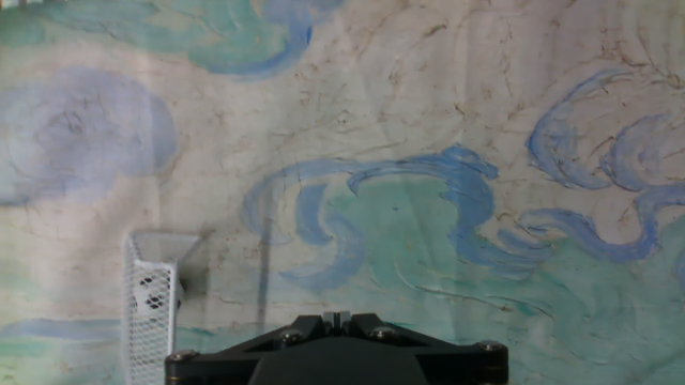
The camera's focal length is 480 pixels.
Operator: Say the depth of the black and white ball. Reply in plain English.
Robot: From the viewpoint of this photo, the black and white ball is 37.7cm away.
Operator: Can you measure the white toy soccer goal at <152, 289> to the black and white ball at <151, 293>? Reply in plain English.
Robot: The black and white ball at <151, 293> lies at a distance from the white toy soccer goal at <152, 289> of about 0.4cm.
